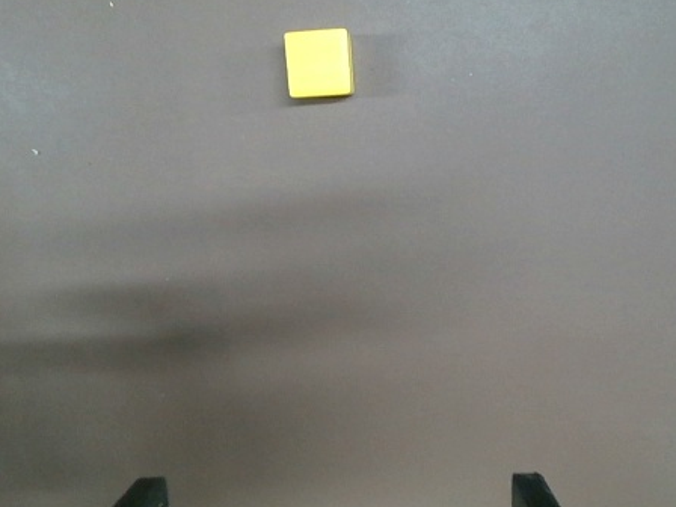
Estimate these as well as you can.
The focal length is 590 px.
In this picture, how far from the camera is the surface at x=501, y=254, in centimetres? 53.5 centimetres
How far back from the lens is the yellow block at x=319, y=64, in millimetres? 477 millimetres
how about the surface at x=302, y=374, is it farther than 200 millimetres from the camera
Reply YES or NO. YES
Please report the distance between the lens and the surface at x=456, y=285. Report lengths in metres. 0.547 metres
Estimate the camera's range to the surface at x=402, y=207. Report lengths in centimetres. 53.3 centimetres
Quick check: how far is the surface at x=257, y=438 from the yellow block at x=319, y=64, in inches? 14.8 inches
